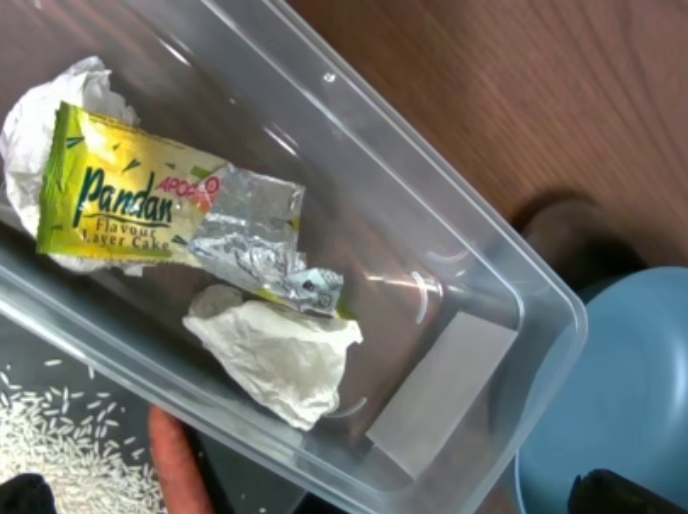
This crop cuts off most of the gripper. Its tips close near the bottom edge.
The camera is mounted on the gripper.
At what distance from the camera does the white tissue @ (277, 346) appear? Reply in plain English. -> Around 0.262 m.
Gripper needs to go left or right to reach the white tissue @ (277, 346)? Reply in plain English. -> Pretty sure it's left.
